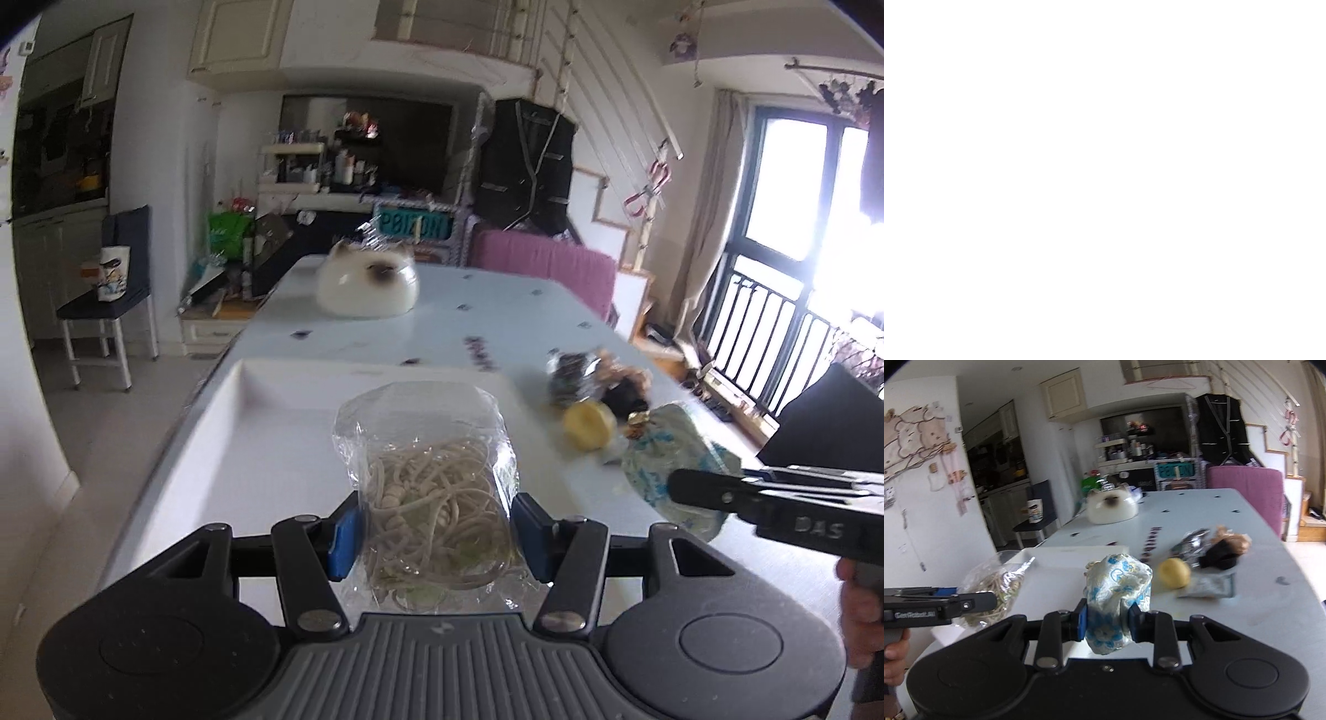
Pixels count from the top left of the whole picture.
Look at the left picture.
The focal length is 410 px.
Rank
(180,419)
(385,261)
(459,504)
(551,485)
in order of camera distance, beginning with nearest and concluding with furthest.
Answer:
(459,504) < (551,485) < (180,419) < (385,261)

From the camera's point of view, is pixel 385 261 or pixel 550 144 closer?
pixel 385 261

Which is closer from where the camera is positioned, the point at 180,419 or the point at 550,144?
the point at 180,419

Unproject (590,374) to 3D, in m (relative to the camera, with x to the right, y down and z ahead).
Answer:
(0.192, -0.036, 0.497)

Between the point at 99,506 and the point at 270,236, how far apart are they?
146.9 centimetres

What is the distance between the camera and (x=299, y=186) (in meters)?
1.713

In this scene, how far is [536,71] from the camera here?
1436 millimetres

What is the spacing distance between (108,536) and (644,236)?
2.815 meters

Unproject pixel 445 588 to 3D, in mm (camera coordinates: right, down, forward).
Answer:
(2, 54, 111)

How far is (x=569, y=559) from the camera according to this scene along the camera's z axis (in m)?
0.082

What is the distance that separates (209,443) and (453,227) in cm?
180.5

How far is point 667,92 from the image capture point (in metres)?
1.883

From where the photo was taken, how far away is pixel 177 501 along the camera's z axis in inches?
9.03

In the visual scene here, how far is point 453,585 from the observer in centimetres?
11.1

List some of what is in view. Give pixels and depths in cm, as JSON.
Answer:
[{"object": "white cat-face dome", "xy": [366, 282], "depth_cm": 61.9}, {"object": "shallow white rectangular tray", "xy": [265, 421], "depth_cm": 37.6}]

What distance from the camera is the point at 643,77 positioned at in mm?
1467

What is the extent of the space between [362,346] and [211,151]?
2.164 metres

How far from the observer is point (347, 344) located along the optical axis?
556 millimetres
